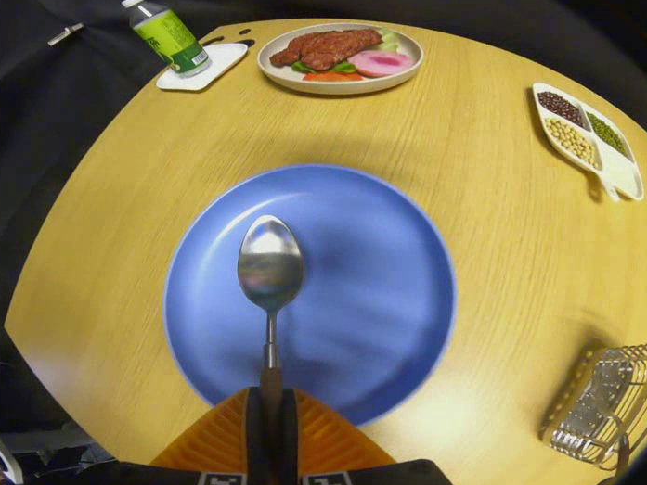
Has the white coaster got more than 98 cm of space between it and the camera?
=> no
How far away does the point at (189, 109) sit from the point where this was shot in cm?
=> 35.5
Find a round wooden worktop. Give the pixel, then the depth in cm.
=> (491, 208), 22.8 cm
